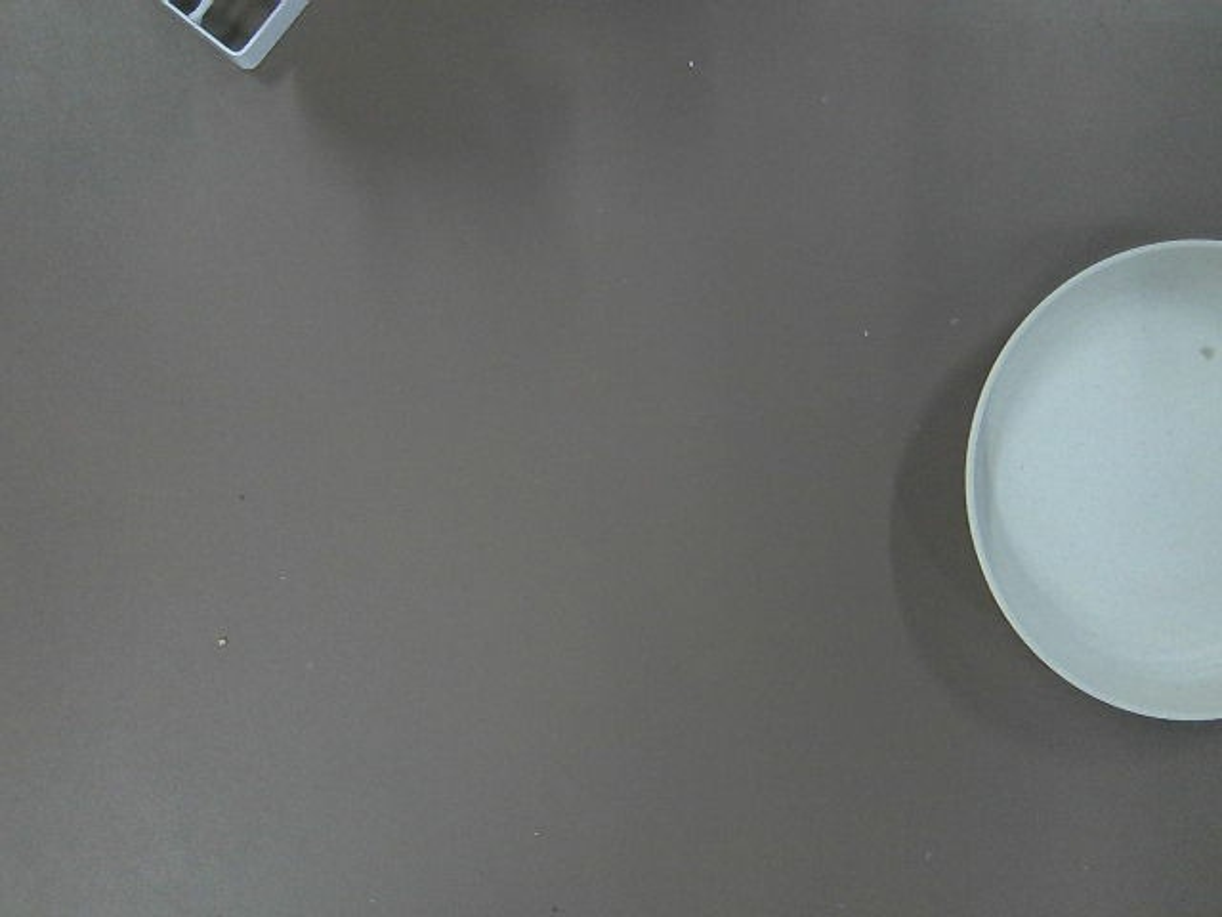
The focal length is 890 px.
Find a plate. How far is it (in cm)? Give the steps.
Position in the image: (1096, 425)
Edges: (1094, 266), (1094, 694)
Apparent size = 694 - 266 = 428 px
Actual size ≈ 18.2 cm
Distance = focal length * actual size / apparent size = 890 * 18.2 / 428 = 37.8 cm
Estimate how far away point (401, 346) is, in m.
0.376
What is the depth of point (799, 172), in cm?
38.2
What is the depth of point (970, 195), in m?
0.385
